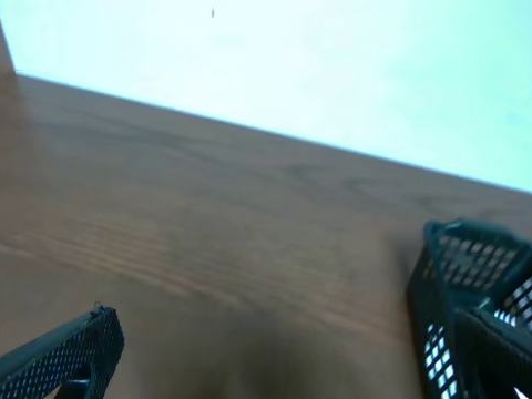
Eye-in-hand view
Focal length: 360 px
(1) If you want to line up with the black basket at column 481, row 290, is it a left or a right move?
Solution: right
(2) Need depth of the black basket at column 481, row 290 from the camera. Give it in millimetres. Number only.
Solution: 396
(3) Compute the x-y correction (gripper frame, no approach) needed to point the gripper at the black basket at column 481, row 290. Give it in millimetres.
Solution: 219 to the right, 192 down
